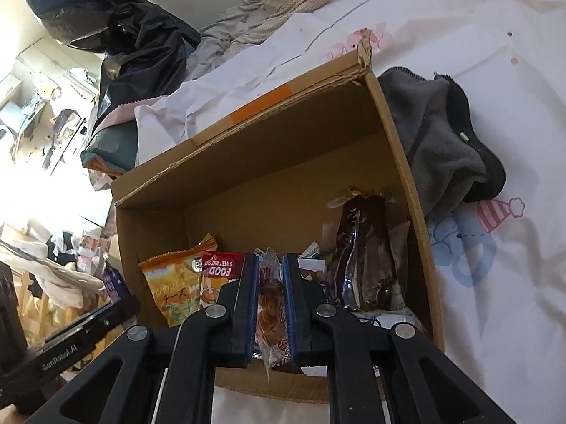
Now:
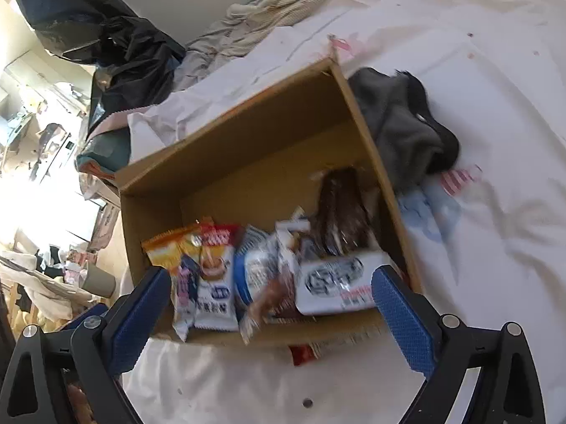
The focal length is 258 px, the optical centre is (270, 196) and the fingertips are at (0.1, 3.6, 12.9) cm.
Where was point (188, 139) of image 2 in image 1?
[194, 144]
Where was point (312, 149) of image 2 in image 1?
[333, 165]
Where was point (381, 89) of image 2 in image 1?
[418, 96]
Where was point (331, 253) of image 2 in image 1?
[347, 307]
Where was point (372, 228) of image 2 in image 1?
[398, 280]
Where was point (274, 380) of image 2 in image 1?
[276, 411]
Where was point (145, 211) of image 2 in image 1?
[144, 225]
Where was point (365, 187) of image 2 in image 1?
[393, 222]
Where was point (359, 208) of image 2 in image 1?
[385, 252]
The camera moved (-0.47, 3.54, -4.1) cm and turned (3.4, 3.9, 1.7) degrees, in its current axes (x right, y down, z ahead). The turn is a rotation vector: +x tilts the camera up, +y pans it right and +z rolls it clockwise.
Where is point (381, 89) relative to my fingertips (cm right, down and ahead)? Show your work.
Same point in image 1: (418, 96)
Lens distortion: large, but it mostly cancels out here
With the camera's turn undone = (418, 96) rotated by (-3.4, -3.9, -1.7) degrees = (390, 113)
Parallax in y = 113 − 89 = 24 px
Pixels from centre = 113 − 196 = -83 px
Depth = (focal length × move down − pixels from centre × move ahead) ÷ parallax = (258 × 3.54 − (-83) × (-4.1)) ÷ 24 = (913.32 − 340.3) ÷ 24 = 573.02 ÷ 24 = 23.9 cm
Right of the camera ≈ 11.8 cm
Down from the camera ≈ -11.4 cm
Offset = (right, down, depth) − fingertips = (11.8, -11.4, 23.9) − (0.1, 3.6, 12.9) = (11.7, -15.0, 11.0) cm
Between the fingers? no
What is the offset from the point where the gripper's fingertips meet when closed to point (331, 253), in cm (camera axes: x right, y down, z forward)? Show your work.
Same point in image 1: (347, 307)
Lens distortion: too large to triangulate
Depth ≈ 19.1 cm
Right of the camera ≈ 4.7 cm
Down from the camera ≈ 4.4 cm
Offset = (right, down, depth) − fingertips = (4.7, 4.4, 19.1) − (0.1, 3.6, 12.9) = (4.6, 0.8, 6.2) cm
Between the fingers? no
